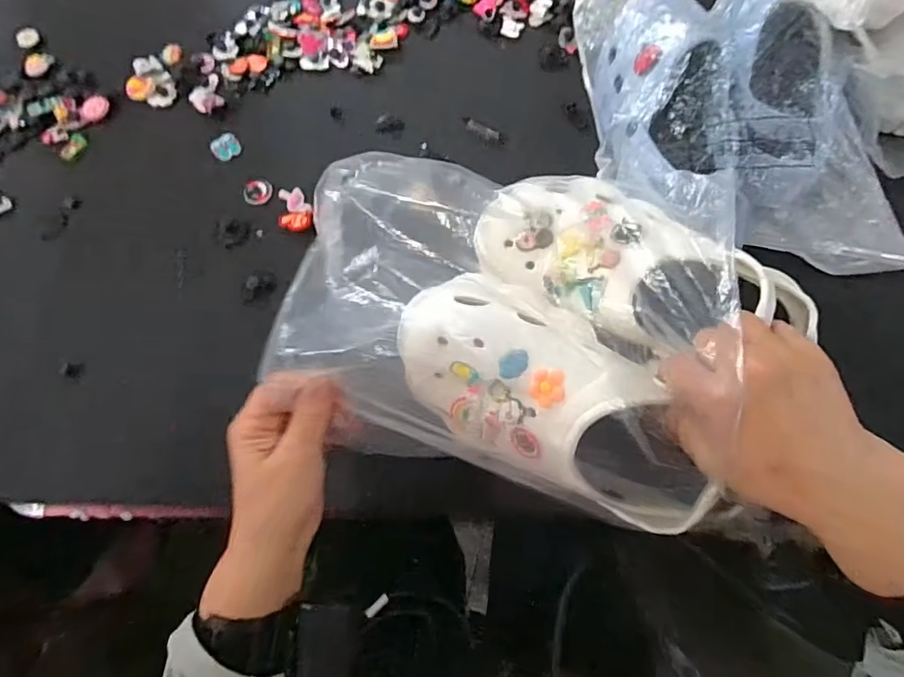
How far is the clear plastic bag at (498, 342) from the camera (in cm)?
36.4
